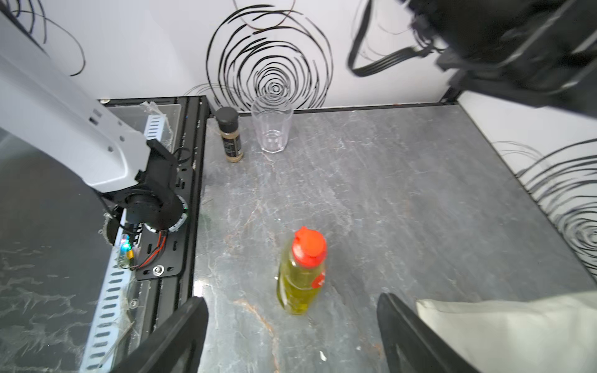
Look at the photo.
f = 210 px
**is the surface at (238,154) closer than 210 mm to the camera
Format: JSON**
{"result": false}

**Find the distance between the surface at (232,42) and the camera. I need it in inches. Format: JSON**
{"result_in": 18.0}

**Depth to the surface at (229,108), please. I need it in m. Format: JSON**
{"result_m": 0.380}

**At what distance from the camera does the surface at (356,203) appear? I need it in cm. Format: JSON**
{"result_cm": 42.4}

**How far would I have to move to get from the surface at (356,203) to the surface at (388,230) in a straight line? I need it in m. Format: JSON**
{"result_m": 0.076}

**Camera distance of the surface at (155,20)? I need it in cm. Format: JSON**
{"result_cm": 40.9}

